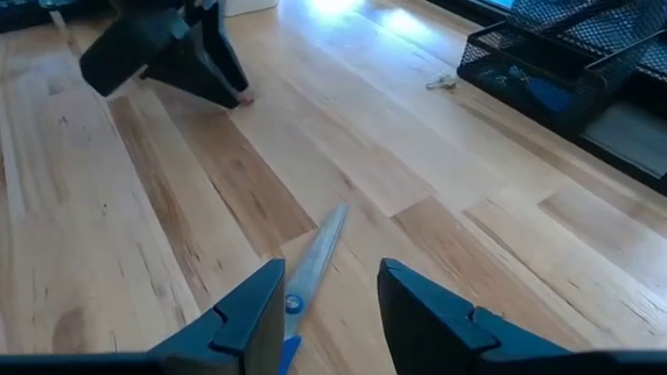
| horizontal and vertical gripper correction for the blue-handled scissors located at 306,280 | Left: 0.008 m, down: 0.058 m |
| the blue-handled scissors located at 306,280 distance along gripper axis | 0.095 m |
